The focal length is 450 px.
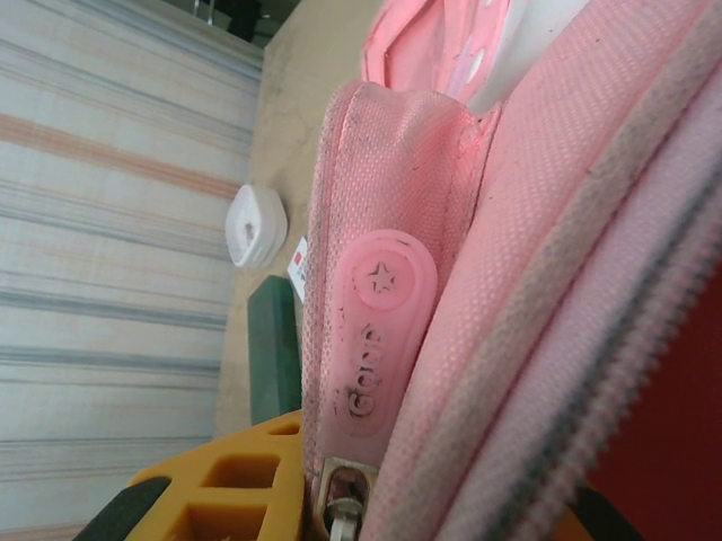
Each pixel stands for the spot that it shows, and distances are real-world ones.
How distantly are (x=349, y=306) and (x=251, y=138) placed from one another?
0.787 metres

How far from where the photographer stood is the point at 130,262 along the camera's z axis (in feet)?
2.154

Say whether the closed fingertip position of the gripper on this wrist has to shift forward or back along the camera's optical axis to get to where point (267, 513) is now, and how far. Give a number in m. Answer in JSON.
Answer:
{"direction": "back", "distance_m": 0.038}

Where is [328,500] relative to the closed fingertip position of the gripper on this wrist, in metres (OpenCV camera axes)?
(-0.005, -0.002, -0.033)

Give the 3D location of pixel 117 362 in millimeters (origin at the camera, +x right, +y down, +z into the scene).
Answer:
(-344, 135, 631)

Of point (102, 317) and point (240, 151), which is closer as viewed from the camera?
point (102, 317)

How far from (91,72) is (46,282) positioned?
1.041ft

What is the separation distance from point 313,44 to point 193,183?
295mm

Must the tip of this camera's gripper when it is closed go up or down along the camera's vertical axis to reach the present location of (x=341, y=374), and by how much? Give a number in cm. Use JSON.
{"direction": "up", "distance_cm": 1.9}

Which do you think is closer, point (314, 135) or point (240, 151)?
point (314, 135)

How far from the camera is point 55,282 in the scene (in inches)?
23.63

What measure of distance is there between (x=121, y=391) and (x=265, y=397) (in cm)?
31.3

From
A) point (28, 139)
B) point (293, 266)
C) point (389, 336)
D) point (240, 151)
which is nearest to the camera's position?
point (389, 336)

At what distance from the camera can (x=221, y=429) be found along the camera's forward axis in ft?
1.980

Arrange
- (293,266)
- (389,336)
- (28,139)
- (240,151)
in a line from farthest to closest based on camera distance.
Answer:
(240,151)
(28,139)
(293,266)
(389,336)

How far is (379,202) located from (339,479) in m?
0.040

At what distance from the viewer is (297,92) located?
60.3cm

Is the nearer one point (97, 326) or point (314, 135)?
point (314, 135)

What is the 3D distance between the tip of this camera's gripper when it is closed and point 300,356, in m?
0.375

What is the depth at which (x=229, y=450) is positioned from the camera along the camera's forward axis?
0.072m

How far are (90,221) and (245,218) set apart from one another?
255 mm

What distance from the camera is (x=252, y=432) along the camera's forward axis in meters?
0.078

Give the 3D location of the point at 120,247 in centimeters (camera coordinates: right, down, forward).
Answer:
(-35.1, -3.0, 65.1)

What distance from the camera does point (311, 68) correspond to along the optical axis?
57.7cm

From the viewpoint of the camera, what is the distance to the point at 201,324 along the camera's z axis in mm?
703

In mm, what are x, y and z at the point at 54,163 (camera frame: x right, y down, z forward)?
(-425, -145, 616)

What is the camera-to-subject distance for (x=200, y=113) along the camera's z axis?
2.437ft
